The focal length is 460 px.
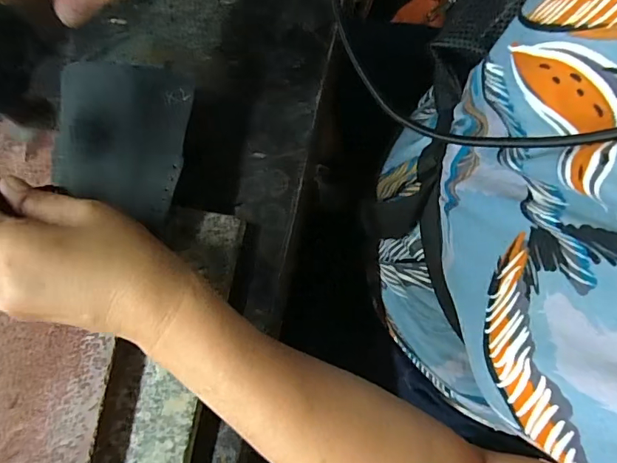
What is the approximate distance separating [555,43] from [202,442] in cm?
29.7

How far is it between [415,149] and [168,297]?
23.7cm

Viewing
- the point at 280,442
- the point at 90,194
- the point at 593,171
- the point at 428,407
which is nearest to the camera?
the point at 593,171

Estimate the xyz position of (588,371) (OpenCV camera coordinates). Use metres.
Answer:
(0.106, 0.053, 0.171)

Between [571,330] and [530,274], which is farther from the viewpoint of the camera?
[530,274]

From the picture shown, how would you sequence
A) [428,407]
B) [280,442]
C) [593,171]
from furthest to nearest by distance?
[428,407], [280,442], [593,171]

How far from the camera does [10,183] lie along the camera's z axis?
0.25m

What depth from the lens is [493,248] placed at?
0.25 metres

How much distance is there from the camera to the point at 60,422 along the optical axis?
27.5 centimetres

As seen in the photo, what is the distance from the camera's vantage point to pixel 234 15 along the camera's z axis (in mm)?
359

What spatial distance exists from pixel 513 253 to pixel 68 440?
0.27m

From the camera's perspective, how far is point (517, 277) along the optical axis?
22.1cm

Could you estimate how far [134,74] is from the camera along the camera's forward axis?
30.3 centimetres

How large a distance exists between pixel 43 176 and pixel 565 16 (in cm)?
31.3

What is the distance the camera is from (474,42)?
12.31 inches

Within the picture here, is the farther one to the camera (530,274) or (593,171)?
(530,274)

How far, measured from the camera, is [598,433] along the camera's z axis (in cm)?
17.3

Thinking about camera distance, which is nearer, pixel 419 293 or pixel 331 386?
pixel 331 386

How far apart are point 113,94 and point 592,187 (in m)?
0.28

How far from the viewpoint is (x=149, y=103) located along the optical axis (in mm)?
303

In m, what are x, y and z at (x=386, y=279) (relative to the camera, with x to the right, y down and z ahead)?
(0.070, 0.044, 0.413)

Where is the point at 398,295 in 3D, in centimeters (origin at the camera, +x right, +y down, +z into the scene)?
(7.9, 5.6, 39.7)

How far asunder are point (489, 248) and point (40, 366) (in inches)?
10.86
